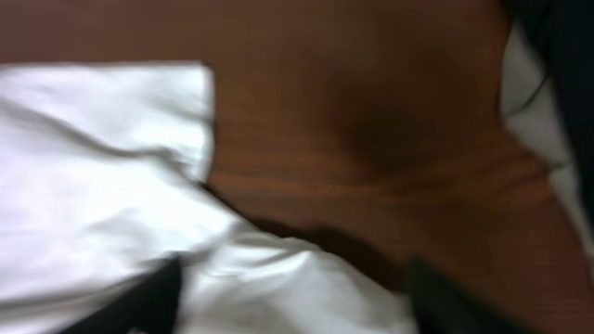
the white cloth at [106, 135] lateral displacement relative to the gripper (centimeters; use signs: + is right): -18
fingertip plane to the white cloth at [106, 135] (centimeters): 19
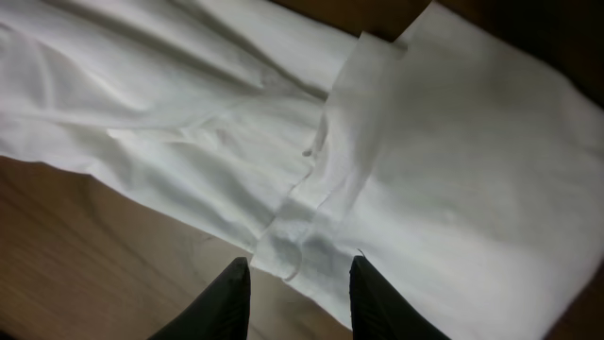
the white cloth at [164, 93] lateral displacement relative to the gripper (centimeters; count right as positive): -9
fingertip plane to the white cloth at [164, 93] (centimeters): 12
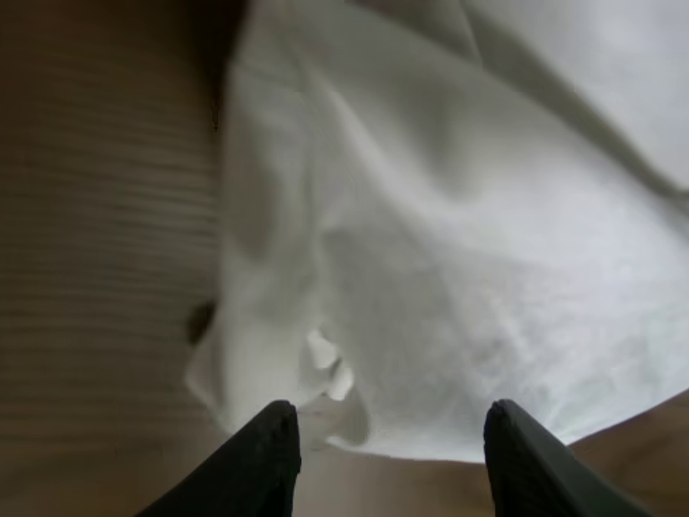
the white cloth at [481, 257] lateral displacement relative to the gripper (centimeters; positive means right): 3
fingertip plane to the white cloth (centimeters): 8
